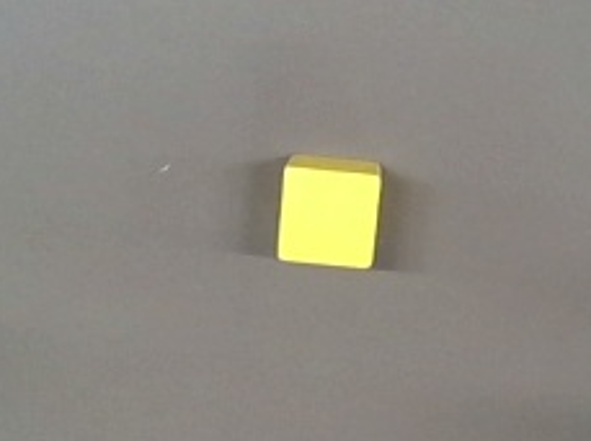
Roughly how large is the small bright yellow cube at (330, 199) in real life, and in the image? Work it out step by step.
Real size: about 5.5 cm
Edges: (325, 263), (335, 157)
Apparent size = sqrt((335 - 325)^2 + (263 - 157)^2) = 106 px
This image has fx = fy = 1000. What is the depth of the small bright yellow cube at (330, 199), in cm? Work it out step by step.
Depth = focal length * real size / apparent size = 1000 * 5.5 / 106 = 51.9 cm
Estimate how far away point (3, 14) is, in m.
0.547
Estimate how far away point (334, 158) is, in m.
0.554
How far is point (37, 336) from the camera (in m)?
0.589
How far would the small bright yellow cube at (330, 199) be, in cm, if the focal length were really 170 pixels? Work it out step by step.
Depth = focal length * real size / apparent size = 170 * 5.5 / 106 = 8.8 cm
